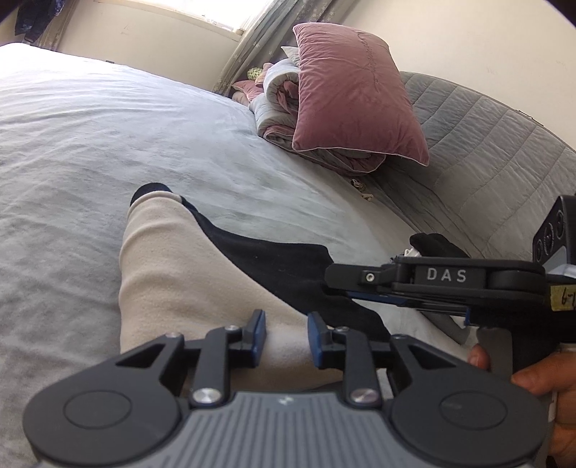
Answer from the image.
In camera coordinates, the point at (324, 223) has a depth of 462 millimeters.
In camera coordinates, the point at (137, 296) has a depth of 123 millimeters.
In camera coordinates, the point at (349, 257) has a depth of 413 millimeters.
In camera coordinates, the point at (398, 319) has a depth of 351 millimeters.
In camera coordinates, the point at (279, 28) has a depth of 1595 millimeters.
